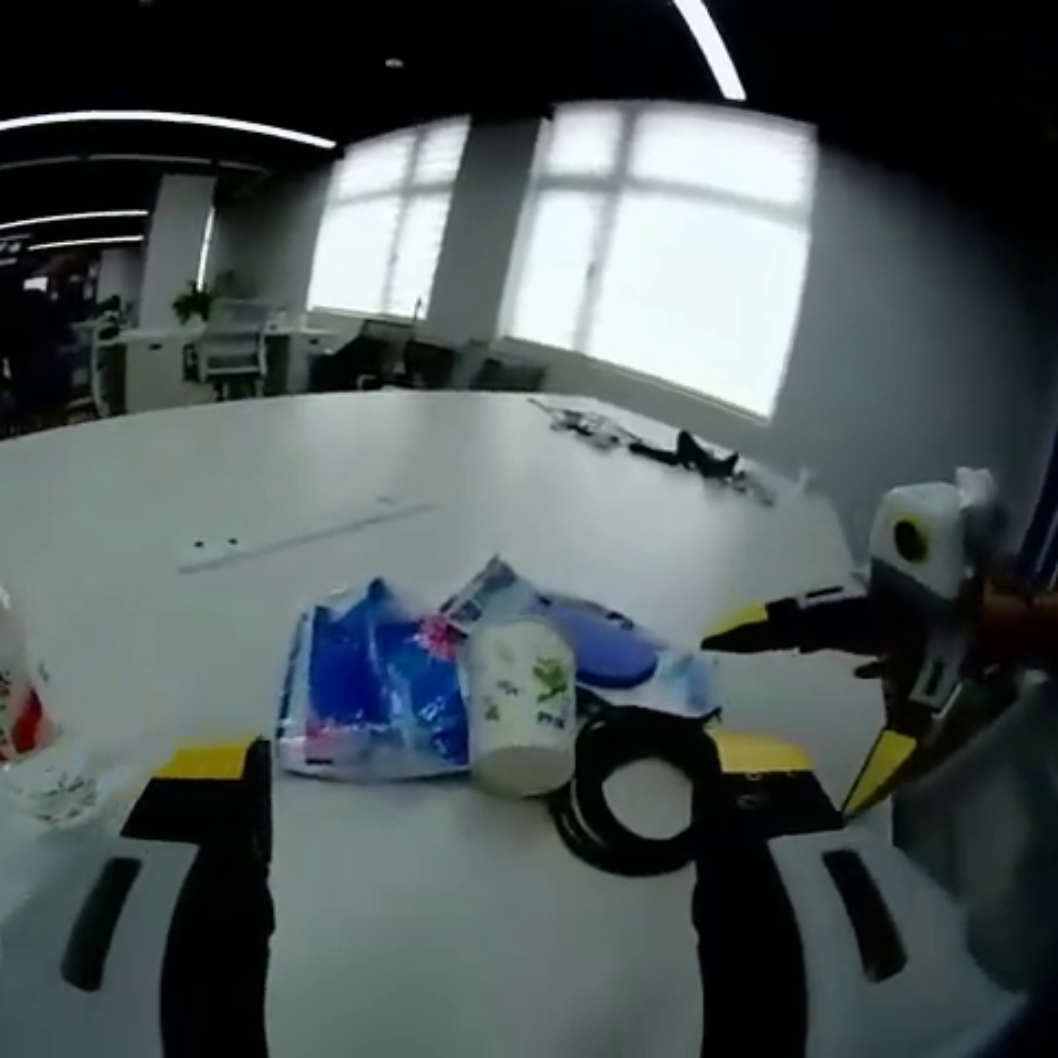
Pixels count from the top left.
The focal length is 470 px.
**Question:** I'm about to grab the white cup @ [521, 666]. How wide is it (millimetres)?
**Answer:** 53

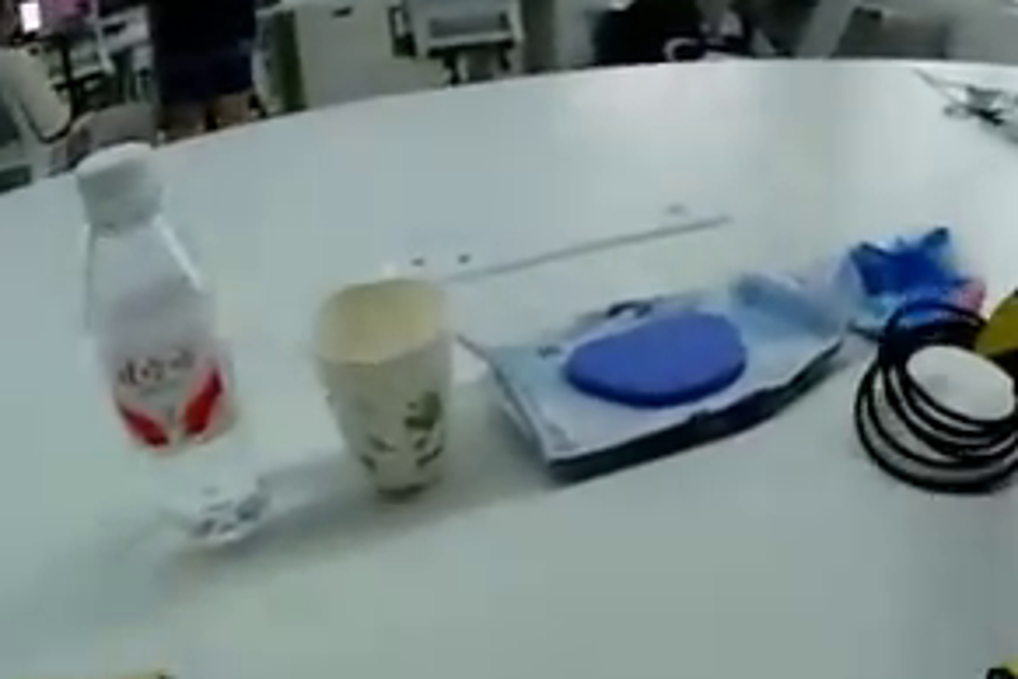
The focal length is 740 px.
**Question:** I'm about to grab the cup @ [383, 330]. How wide is it (millimetres)?
**Answer:** 54

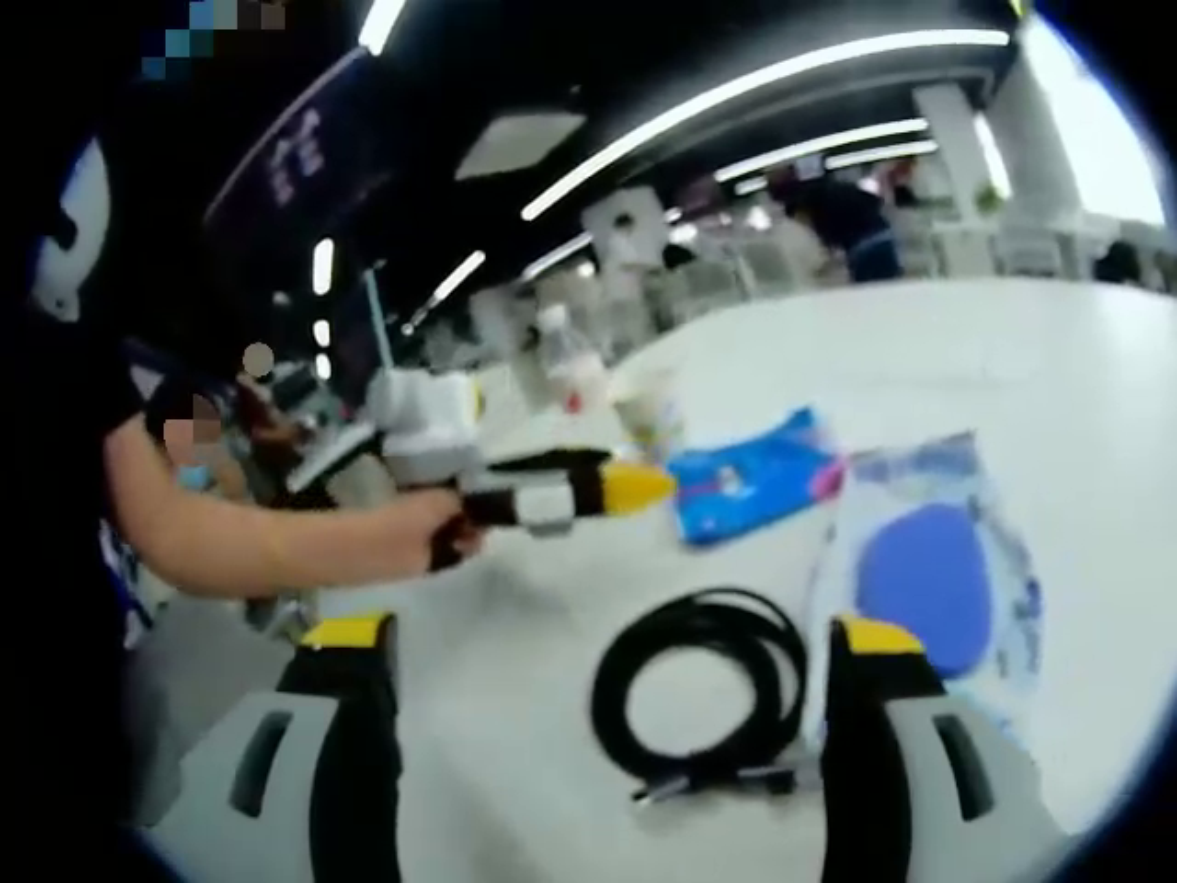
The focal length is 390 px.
**Question:** I'm about to grab the bottle @ [574, 366]. How wide is it (millimetres)?
**Answer:** 61

